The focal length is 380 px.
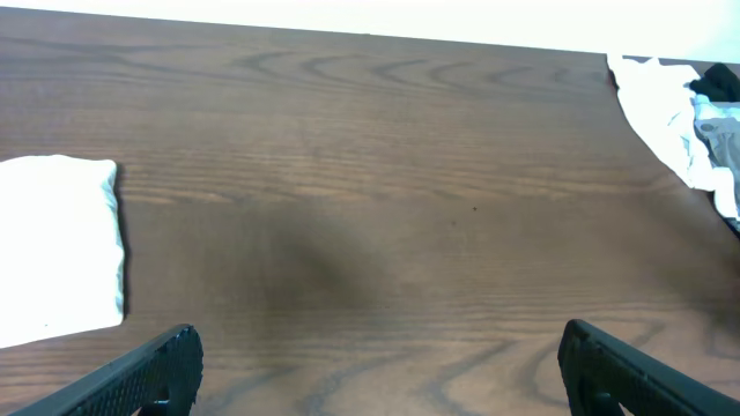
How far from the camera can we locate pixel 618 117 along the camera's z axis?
0.636m

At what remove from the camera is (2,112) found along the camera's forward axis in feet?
1.433

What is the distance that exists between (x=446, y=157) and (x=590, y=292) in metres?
0.240

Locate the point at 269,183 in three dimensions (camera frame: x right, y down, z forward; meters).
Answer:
(-0.122, -0.030, 0.444)

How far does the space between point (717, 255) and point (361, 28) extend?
0.627 metres

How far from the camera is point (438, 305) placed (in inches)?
15.45

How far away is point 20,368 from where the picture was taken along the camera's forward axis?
302mm

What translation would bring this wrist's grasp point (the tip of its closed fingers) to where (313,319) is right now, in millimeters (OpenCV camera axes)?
(-56, 74, 268)

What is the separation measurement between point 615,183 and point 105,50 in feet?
2.477

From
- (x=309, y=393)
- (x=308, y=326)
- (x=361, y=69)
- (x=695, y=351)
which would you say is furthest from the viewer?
(x=361, y=69)

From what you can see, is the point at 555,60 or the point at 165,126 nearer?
the point at 165,126

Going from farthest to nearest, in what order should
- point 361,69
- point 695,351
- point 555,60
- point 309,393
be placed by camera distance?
point 555,60 → point 361,69 → point 695,351 → point 309,393

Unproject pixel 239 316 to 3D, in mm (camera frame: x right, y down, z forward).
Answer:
(-126, 101, 354)

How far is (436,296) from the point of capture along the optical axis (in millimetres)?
398

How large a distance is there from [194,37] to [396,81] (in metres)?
0.315

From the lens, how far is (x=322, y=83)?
0.558 metres

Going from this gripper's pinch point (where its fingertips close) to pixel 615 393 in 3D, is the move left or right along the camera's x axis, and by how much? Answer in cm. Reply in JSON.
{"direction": "right", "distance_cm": 4.9}

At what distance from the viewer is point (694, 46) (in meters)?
0.775

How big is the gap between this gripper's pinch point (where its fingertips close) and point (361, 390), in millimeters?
273

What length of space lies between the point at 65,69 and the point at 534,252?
647 mm

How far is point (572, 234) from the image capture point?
0.478 meters

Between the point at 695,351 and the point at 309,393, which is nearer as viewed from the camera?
the point at 309,393

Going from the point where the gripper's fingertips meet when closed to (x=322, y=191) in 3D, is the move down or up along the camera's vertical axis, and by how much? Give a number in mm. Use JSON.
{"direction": "up", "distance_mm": 55}

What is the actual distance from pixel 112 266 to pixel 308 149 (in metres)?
0.247

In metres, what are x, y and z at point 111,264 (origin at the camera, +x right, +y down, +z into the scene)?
(-0.238, 0.050, 0.338)

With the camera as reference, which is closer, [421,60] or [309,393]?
[309,393]

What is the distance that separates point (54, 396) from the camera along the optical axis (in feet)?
0.198
